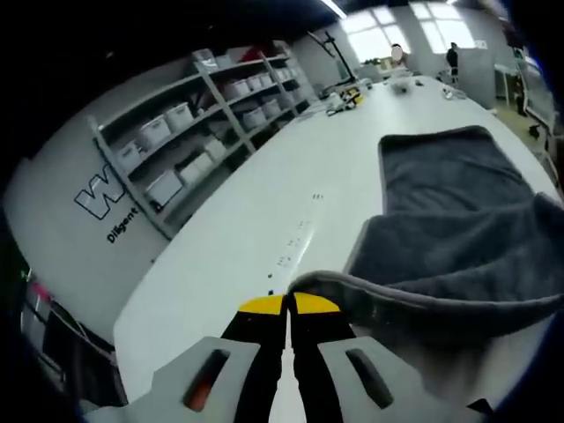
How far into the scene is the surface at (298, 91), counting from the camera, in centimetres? 365.0
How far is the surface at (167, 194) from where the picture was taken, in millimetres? 1761
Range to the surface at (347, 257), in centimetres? 25.2
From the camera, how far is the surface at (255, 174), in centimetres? 73.9
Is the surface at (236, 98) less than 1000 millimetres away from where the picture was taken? no
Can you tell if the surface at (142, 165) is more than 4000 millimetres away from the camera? no
